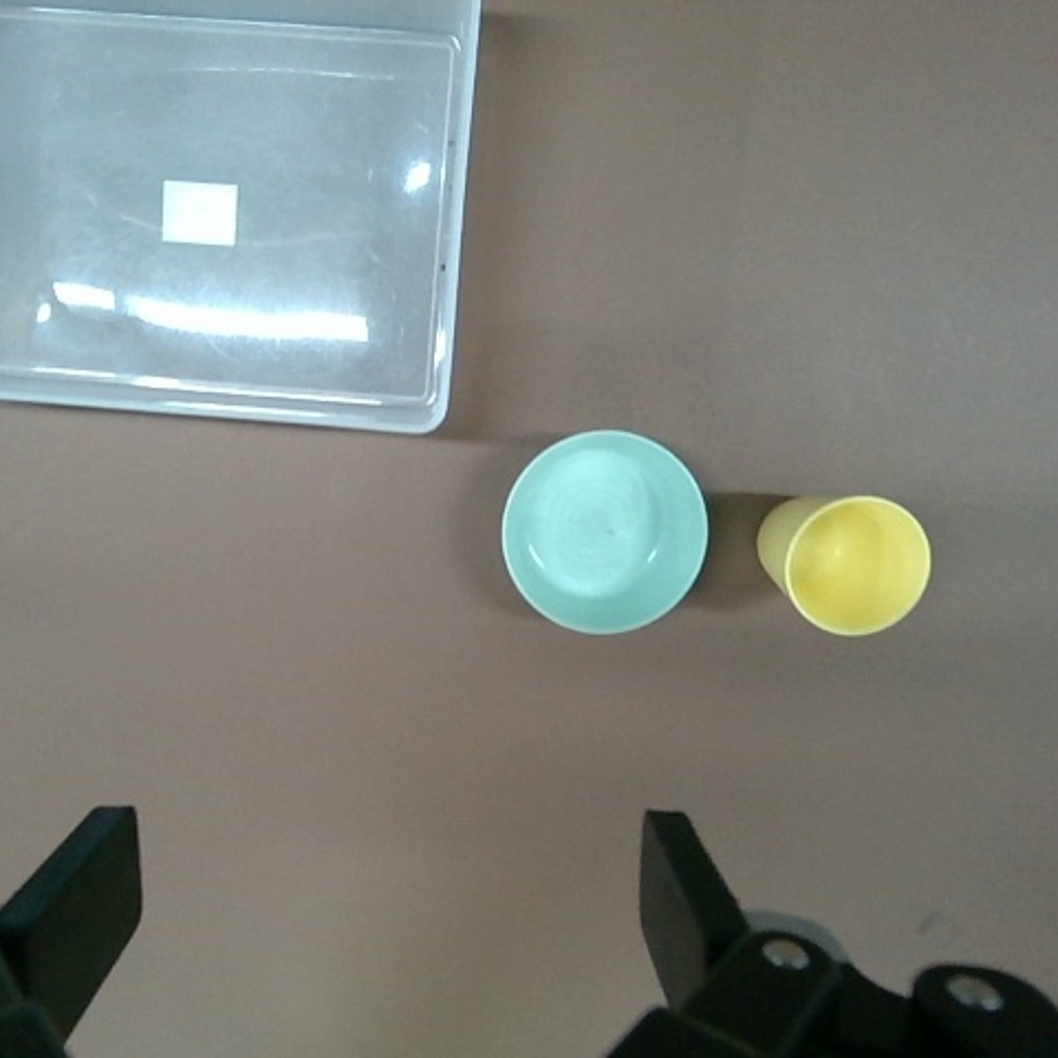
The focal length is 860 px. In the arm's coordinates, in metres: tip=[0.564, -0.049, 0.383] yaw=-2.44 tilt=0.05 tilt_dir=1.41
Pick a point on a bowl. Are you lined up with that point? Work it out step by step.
Bowl: at (605, 530)
Going straight down, the gripper lands at: (451, 561)
Error right in the image ~ 0.098 m
Error up in the image ~ 0.020 m
Image right, in the arm's axes = (cos(yaw), sin(yaw)) = (cos(-2.44), sin(-2.44)) = (-0.764, -0.645)
Image up, in the arm's axes = (-sin(yaw), cos(yaw)) = (0.645, -0.764)
Move = error right * image right + error up * image up = 0.098 * (-0.764, -0.645) + 0.020 * (0.645, -0.764) = (-0.062, -0.078) m
Target = tip + move = (0.564, -0.049) + (-0.062, -0.078) = (0.502, -0.127) m
Distance to move = sqrt((-0.062)**2 + (-0.078)**2) = 0.100 m
Lined up (within 0.02 m)? 0.100 >= 0.02, so no
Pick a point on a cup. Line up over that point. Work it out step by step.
Cup: at (856, 565)
Going straight down, the gripper lands at: (451, 561)
Error right in the image ~ 0.244 m
Error up in the image ~ -0.002 m
Image right, in the arm's axes = (cos(yaw), sin(yaw)) = (cos(-2.44), sin(-2.44)) = (-0.764, -0.645)
Image up, in the arm's axes = (-sin(yaw), cos(yaw)) = (0.645, -0.764)
Move = error right * image right + error up * image up = 0.244 * (-0.764, -0.645) + (-0.002) * (0.645, -0.764) = (-0.188, -0.156) m
Target = tip + move = (0.564, -0.049) + (-0.188, -0.156) = (0.376, -0.205) m
Distance to move = sqrt((-0.188)**2 + (-0.156)**2) = 0.244 m
Lined up before moving (within 0.02 m)? 0.244 >= 0.02, so no
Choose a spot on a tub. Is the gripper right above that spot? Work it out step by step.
Tub: at (281, 223)
Going straight down, the gripper lands at: (451, 561)
Error right in the image ~ -0.099 m
Error up in the image ~ 0.211 m
Image right, in the arm's axes = (cos(yaw), sin(yaw)) = (cos(-2.44), sin(-2.44)) = (-0.764, -0.645)
Image up, in the arm's axes = (-sin(yaw), cos(yaw)) = (0.645, -0.764)
Move = error right * image right + error up * image up = -0.099 * (-0.764, -0.645) + 0.211 * (0.645, -0.764) = (0.212, -0.097) m
Target = tip + move = (0.564, -0.049) + (0.212, -0.097) = (0.776, -0.146) m
Distance to move = sqrt(0.212**2 + (-0.097)**2) = 0.233 m
Lined up (within 0.02 m)? 0.233 >= 0.02, so no
